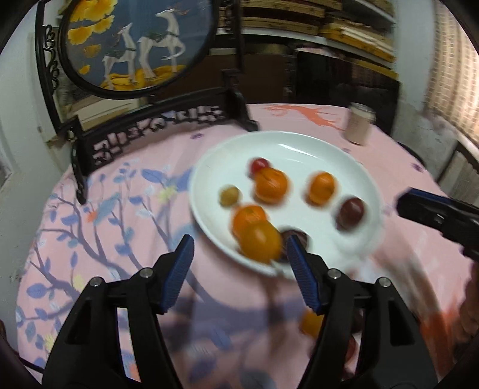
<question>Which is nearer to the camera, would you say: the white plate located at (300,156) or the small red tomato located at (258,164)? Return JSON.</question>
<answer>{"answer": "small red tomato"}</answer>
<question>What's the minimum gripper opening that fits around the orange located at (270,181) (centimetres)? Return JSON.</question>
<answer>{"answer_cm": 3.9}</answer>
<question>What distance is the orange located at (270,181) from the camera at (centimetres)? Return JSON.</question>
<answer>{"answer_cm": 21.1}</answer>
